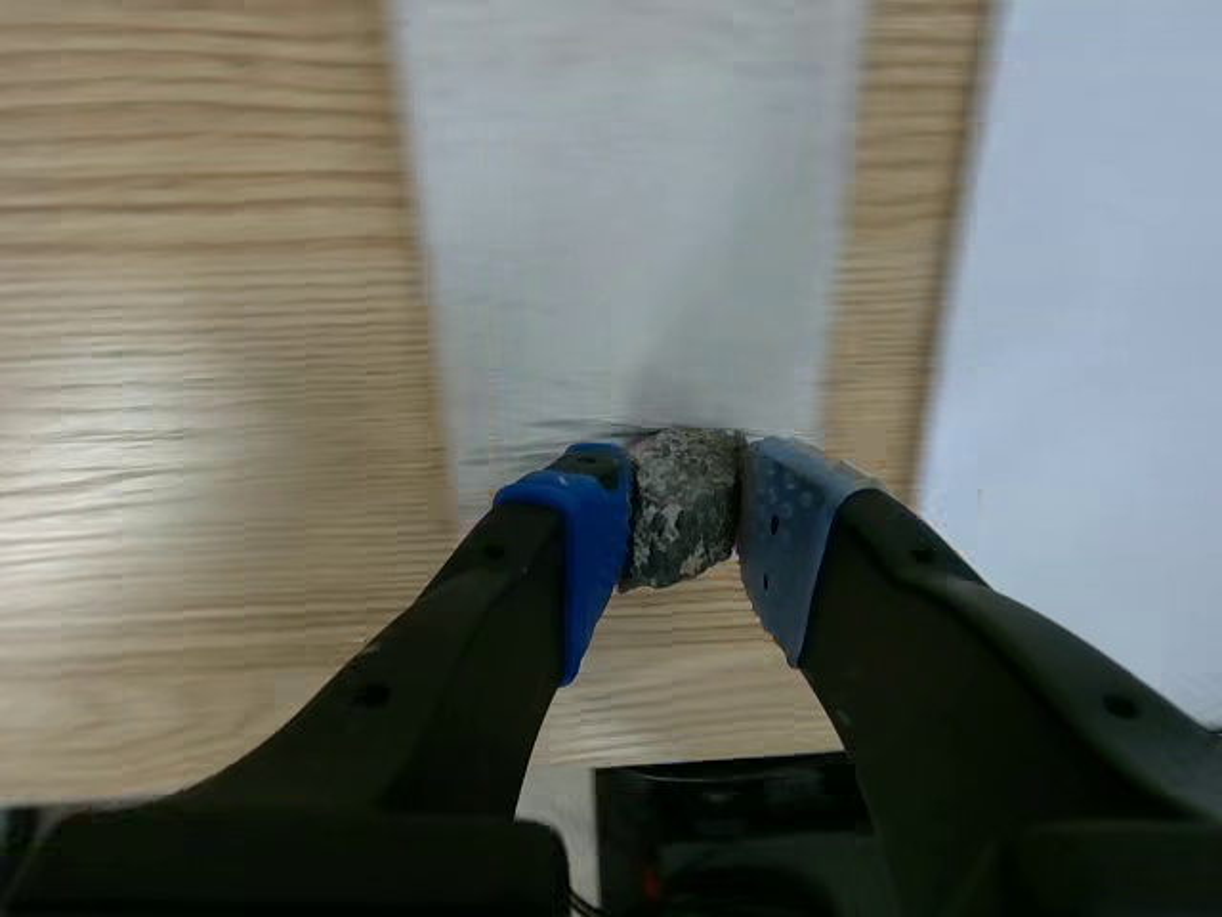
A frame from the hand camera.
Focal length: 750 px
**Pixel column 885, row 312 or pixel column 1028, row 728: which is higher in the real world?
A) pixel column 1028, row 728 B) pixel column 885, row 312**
A

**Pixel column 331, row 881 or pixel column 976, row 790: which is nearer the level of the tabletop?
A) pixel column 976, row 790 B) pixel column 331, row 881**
A

